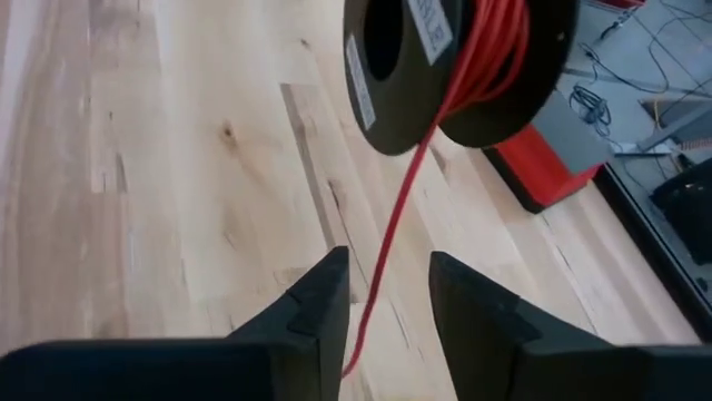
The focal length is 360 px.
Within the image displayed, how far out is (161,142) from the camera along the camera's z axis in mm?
242

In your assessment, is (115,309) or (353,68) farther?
(115,309)

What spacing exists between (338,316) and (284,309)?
0.049 feet

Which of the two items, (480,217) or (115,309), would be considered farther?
(480,217)

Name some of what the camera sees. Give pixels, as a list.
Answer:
- red cord [392, 238]

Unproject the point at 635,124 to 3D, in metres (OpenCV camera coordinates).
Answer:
(1.952, -0.547, 2.506)

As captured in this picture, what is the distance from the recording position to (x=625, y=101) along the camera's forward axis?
8.679ft

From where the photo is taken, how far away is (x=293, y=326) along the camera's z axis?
6.1cm

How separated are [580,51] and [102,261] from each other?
11.285ft

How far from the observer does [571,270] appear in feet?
1.100

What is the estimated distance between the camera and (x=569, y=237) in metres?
0.359

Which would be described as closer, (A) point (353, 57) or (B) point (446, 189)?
(A) point (353, 57)

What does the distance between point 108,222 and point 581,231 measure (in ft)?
1.353

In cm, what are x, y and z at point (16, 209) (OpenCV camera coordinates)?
(-18.2, 0.4, 19.0)

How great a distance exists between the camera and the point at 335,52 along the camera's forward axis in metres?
0.364

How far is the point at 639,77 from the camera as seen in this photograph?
2944 millimetres

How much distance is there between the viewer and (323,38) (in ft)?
1.210

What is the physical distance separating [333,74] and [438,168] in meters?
0.135
